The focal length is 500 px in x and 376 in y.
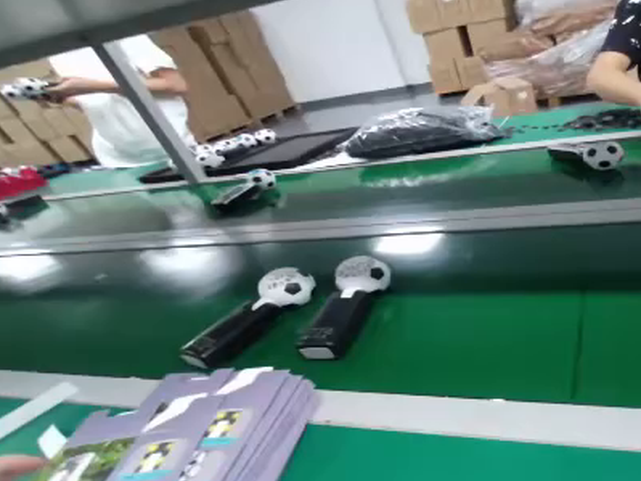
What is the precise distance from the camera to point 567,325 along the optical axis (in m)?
0.425

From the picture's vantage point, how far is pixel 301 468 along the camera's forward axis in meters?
0.390

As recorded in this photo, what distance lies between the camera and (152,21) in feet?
4.133

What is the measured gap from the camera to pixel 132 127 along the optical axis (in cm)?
208.0

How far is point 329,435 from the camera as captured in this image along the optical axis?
407 millimetres

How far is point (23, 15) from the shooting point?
146.7cm

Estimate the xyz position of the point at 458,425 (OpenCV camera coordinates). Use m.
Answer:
(0.100, 0.180, 0.353)

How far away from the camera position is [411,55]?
592.8 centimetres

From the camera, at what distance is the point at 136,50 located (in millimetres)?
1906

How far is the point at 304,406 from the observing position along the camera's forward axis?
0.434 m
